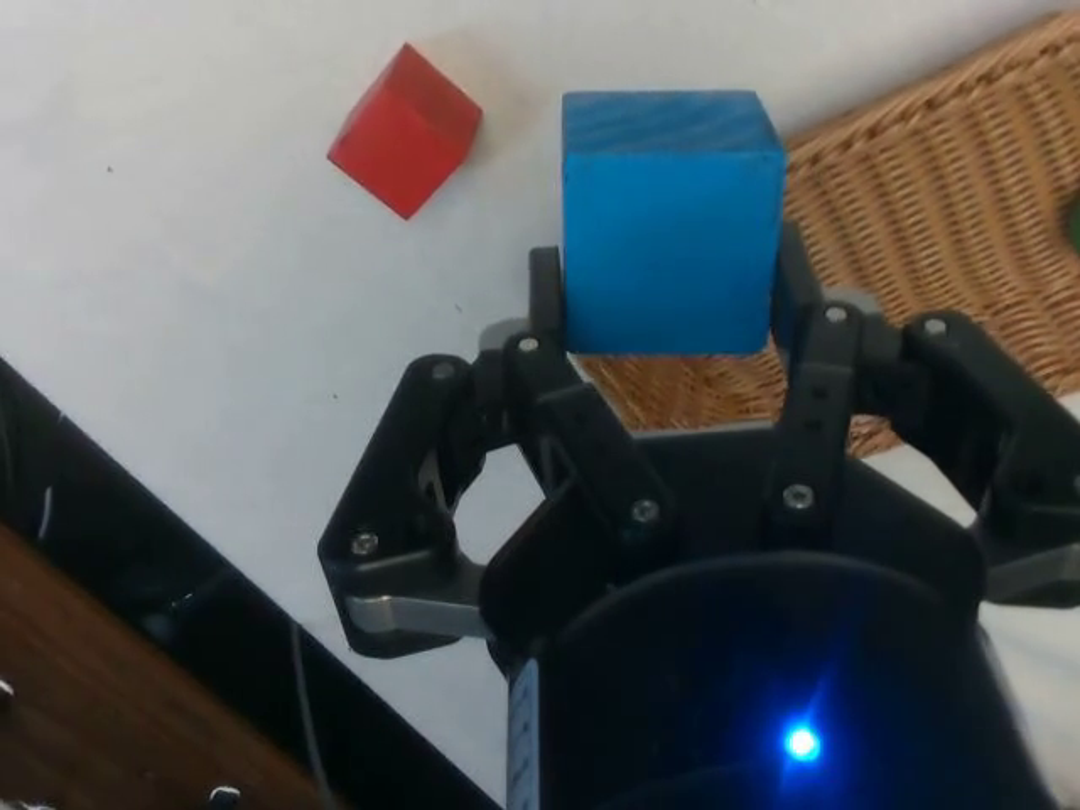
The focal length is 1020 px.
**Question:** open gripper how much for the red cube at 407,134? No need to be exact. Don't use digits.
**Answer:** Fifty-one millimetres.

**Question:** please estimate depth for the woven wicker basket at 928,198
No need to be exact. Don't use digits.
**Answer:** Five hundred six millimetres.

